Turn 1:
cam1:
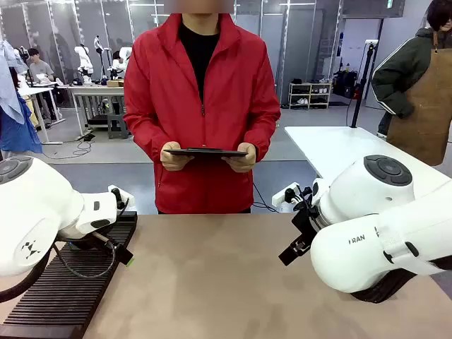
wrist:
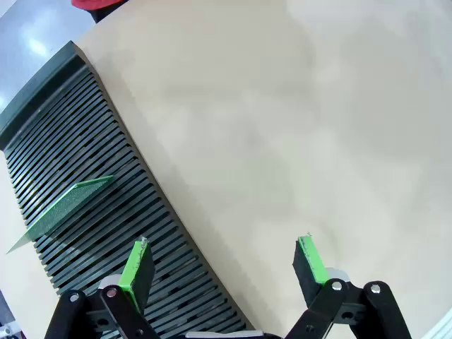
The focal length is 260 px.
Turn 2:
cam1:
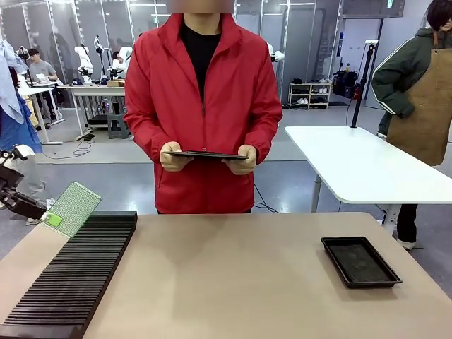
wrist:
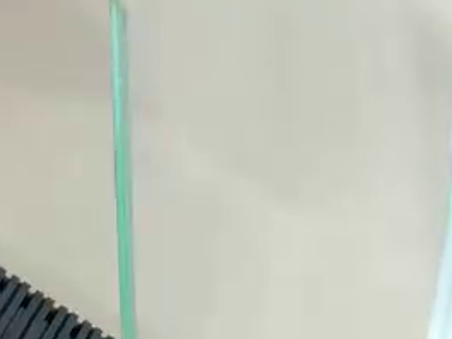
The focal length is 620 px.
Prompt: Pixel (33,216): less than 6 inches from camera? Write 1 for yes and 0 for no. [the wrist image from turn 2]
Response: 0

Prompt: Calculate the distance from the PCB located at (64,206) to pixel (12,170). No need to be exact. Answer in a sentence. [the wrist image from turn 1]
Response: Measured point to point, the PCB located at (64,206) and pixel (12,170) are 6 inches apart.

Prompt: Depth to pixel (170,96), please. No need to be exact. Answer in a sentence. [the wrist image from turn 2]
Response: From where the picture was taken, pixel (170,96) is about 19 inches away.

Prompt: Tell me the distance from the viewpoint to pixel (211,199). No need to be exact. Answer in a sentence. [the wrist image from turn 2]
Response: The depth at pixel (211,199) is 17 inches.

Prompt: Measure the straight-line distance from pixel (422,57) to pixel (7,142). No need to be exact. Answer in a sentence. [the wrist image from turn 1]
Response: The 3D distance between pixel (422,57) and pixel (7,142) comes to 23 inches.

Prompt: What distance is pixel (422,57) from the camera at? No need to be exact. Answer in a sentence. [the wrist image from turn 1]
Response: From the look of it, pixel (422,57) is 10 inches from the camera.

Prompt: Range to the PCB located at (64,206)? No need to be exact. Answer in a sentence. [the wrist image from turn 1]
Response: The PCB located at (64,206) has a depth from the camera of 8 inches.

